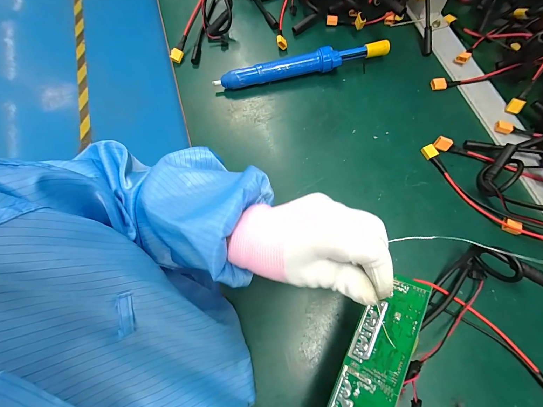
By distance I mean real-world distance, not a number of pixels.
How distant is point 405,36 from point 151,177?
18.23 inches

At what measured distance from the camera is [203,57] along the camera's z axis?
44.6 cm

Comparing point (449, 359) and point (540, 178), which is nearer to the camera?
point (449, 359)

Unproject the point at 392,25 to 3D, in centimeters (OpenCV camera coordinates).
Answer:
(20.3, -29.8, 45.8)

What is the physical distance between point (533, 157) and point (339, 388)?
14.74 inches

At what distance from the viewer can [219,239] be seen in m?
0.20

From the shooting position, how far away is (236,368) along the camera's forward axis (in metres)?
0.27

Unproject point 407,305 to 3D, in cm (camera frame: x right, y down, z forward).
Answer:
(11.4, 8.5, 23.0)

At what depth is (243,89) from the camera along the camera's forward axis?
42.0 centimetres

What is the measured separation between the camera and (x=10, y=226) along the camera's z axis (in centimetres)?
16.2

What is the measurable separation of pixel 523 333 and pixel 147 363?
367 mm

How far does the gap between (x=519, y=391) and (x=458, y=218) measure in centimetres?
18.3

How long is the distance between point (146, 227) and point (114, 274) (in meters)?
0.09

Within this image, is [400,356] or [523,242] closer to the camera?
[400,356]

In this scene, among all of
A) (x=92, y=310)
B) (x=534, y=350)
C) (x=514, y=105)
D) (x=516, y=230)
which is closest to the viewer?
(x=92, y=310)

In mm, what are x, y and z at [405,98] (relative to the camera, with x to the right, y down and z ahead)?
(195, -154, 399)

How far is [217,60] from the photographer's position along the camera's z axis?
1.469ft

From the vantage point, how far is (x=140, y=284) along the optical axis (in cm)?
22.3

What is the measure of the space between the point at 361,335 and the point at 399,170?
22.1 centimetres

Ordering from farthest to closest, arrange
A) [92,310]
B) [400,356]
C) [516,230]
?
[516,230], [400,356], [92,310]

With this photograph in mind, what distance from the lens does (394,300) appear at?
9.31 inches

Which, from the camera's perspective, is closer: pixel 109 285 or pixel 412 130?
pixel 109 285

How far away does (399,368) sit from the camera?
0.21 m
